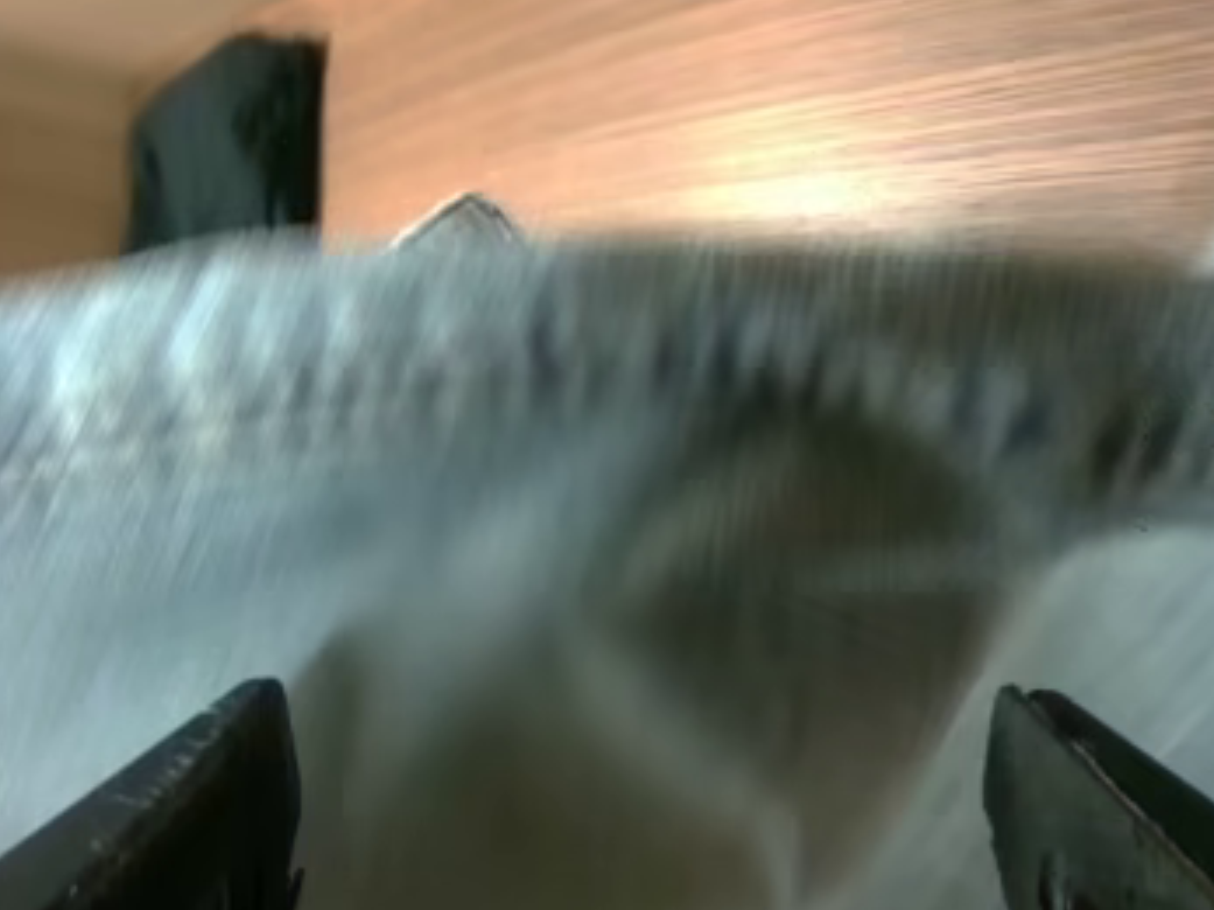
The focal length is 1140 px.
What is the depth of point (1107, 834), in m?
0.073
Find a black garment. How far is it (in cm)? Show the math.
Pixel: (225, 152)
Opposite edges: (223, 228), (228, 39)
Span in the image = sqrt((228 - 223)**2 + (228 - 39)**2) = 189 px
Real span ~ 12.1 cm
Distance = focal length * real span / span in the image = 1140 * 12.1 / 189 = 73.0 cm
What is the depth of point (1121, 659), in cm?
24.4
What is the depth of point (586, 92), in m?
0.483
